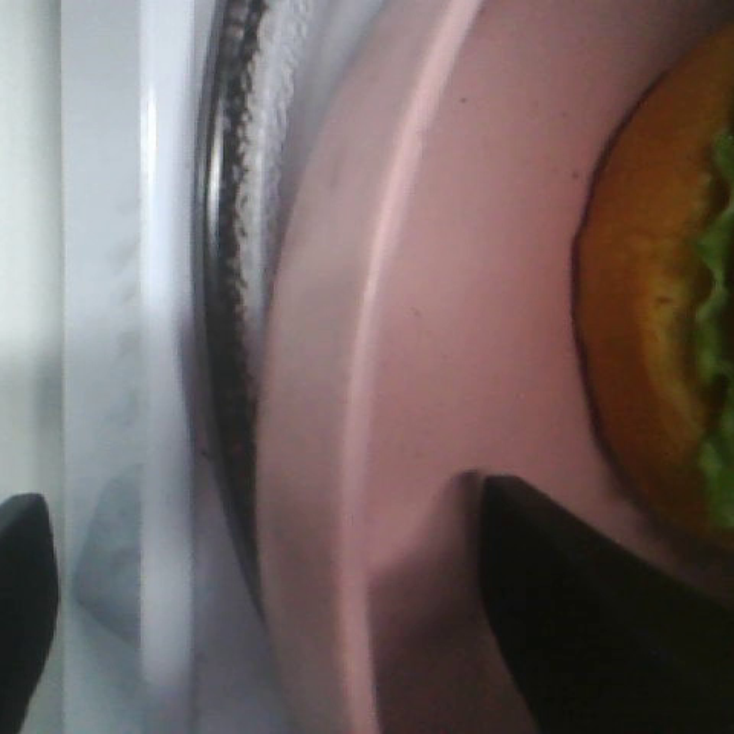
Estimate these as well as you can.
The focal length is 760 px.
Input: Gripper needs to face the burger seen at <659, 302>. What's the shift across and up/down? Roughly is fine.
Output: 67 mm to the right, 33 mm up.
Input: Advance the TCP 40 mm along its approach direction: would it remain short of the burger seen at <659, 302>? Reply YES or NO.
Output: NO.
